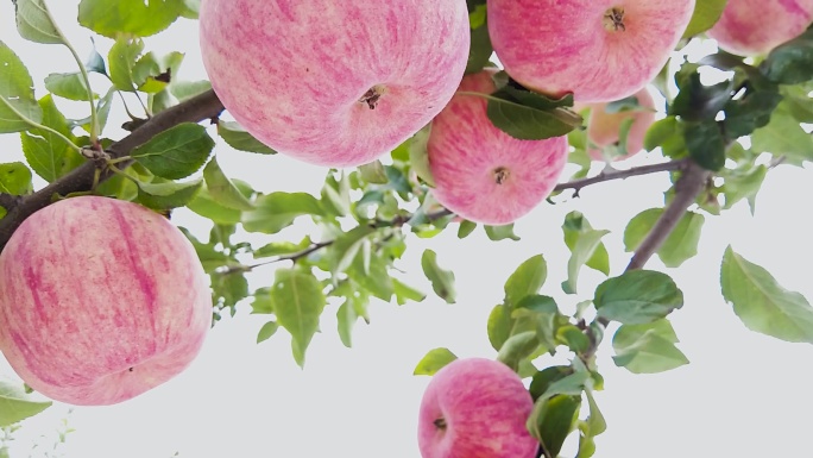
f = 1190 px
Prompt: Looking at this photo, what's the depth of the tree branch at pixel (622, 175)? Use a full sentence.
Response: Looking through the camera, the tree branch at pixel (622, 175) is about 70.9 centimetres away.

Prompt: Which object lies further away from the lens, the pink apple at pixel (489, 160) or the spot at pixel (273, 75)? Use a full sentence.
Response: Of the pair the pink apple at pixel (489, 160) and the spot at pixel (273, 75), the one farther out is the pink apple at pixel (489, 160).

Prompt: How far is the brown branch at pixel (328, 243) from me, looking through this camera? Use a full sentence.
Response: Looking through the camera, the brown branch at pixel (328, 243) is about 76.8 centimetres away.

Prompt: Say whether the green leaf at pixel (297, 306) is located less than 50 centimetres from the camera that shot this. Return a boolean.
Response: False

Prompt: Estimate depth: the spot at pixel (13, 337). Use a full sentence.
Response: In camera coordinates, the spot at pixel (13, 337) has a depth of 51.9 centimetres.

Prompt: In this picture, how far from the camera is the spot at pixel (602, 5)? Use a full sentence.
Response: Measured from the camera, the spot at pixel (602, 5) is 52.4 centimetres away.

Prompt: Can you tell how far the spot at pixel (80, 248) is from the camera? Use a full sentence.
Response: The depth of the spot at pixel (80, 248) is 51.7 centimetres.

